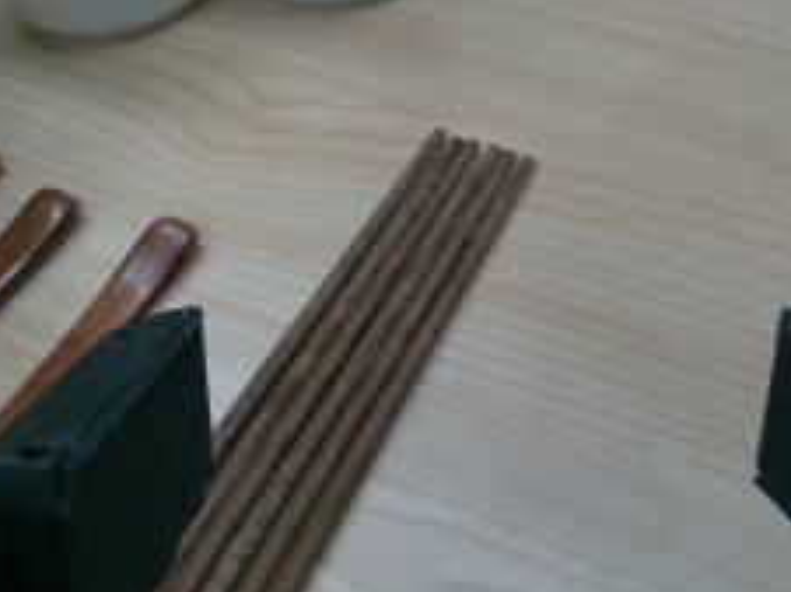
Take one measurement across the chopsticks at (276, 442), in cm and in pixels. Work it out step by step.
Real span: about 3.6 cm
Edges: (233, 411), (352, 498)
Apparent span = sqrt((352 - 233)^2 + (498 - 411)^2) = 147 px
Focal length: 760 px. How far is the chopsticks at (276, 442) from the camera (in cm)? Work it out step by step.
Depth = focal length * real span / apparent span = 760 * 3.6 / 147 = 18.6 cm
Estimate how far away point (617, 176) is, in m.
0.23
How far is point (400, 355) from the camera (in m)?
0.19
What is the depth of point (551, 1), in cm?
27.6
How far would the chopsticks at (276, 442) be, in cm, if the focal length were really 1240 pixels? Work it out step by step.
Depth = focal length * real span / apparent span = 1240 * 3.6 / 147 = 30.4 cm
